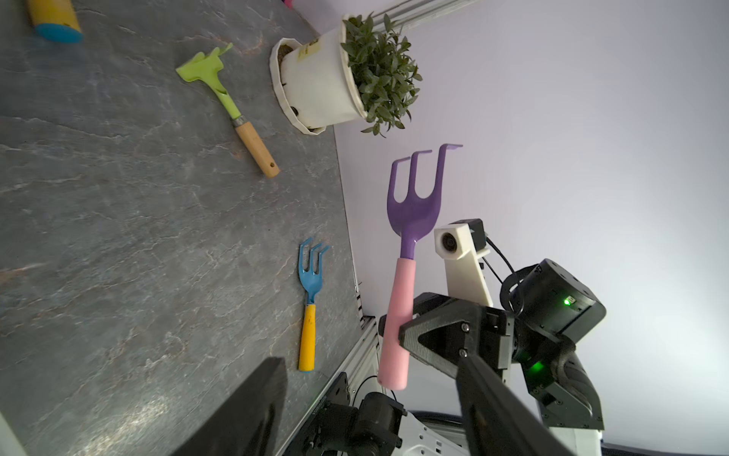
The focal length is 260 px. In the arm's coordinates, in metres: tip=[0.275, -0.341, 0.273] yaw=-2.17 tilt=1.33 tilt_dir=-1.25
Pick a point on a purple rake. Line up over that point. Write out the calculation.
Purple rake: pixel (414, 205)
Spot straight below the gripper: (42, 359)
Gap right in the picture ≈ 0.093 m
Gap up in the picture ≈ 0.110 m
Picture right, in the arm's axes = (cos(yaw), sin(yaw)) = (cos(-2.17), sin(-2.17)) = (-0.564, -0.826)
Picture up, in the arm's axes = (-sin(yaw), cos(yaw)) = (0.826, -0.564)
Move = gap right · picture right + gap up · picture up = 0.093 · (-0.564, -0.826) + 0.110 · (0.826, -0.564) = (0.038, -0.139) m
Goal = tip + move = (0.275, -0.341) + (0.038, -0.139) = (0.313, -0.480) m
Distance to move = √(0.038² + (-0.139)²) = 0.144 m
Lined up to begin with (within 0.02 m)? 0.144 ≥ 0.02, so no
